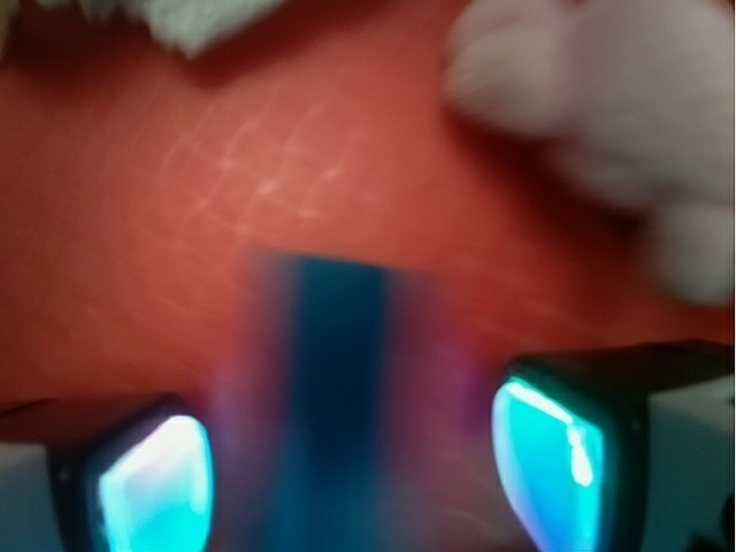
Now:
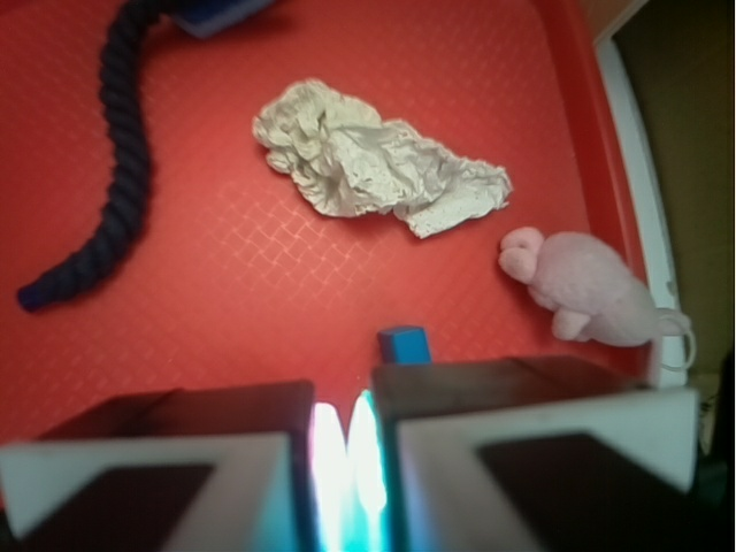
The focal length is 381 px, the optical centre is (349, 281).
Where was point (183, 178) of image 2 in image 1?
out of view
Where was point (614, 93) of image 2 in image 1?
out of view
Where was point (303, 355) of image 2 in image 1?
out of view
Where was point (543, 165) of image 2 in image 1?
out of view
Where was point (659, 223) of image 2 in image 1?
out of view
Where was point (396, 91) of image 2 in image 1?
out of view
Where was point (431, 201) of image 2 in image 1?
out of view
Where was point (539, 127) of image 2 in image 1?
out of view
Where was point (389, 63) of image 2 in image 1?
out of view
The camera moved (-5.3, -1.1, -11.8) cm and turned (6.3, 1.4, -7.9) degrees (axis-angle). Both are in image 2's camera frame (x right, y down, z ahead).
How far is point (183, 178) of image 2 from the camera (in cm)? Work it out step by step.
Same point in image 1: out of view, so can't triangulate
Depth ~ 17.8 cm
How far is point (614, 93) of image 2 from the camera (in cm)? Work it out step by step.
Same point in image 1: out of view, so can't triangulate
Depth ~ 21.8 cm
